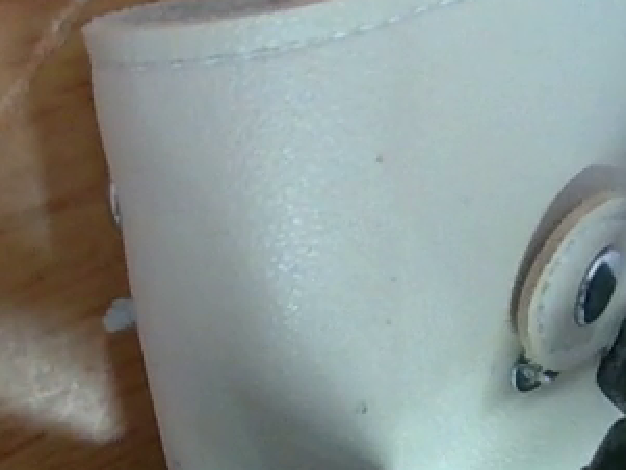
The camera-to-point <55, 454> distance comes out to 83 millimeters.
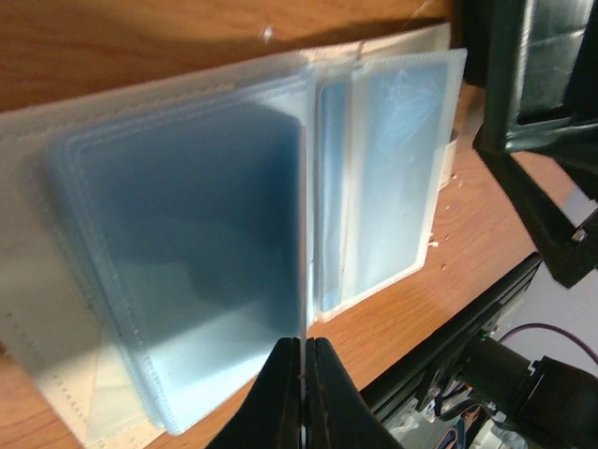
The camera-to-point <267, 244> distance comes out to 103 millimeters.
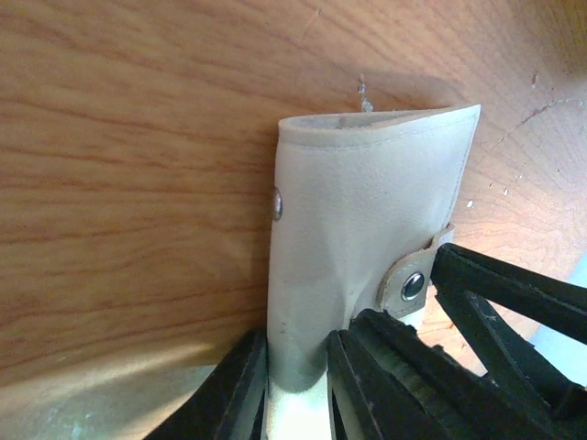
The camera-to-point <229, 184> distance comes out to 64 millimeters.
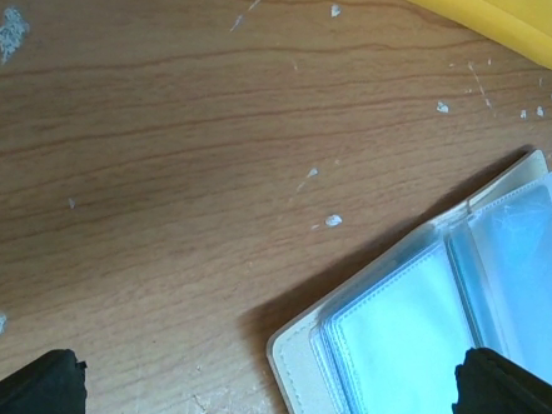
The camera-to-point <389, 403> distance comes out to 167 millimeters.
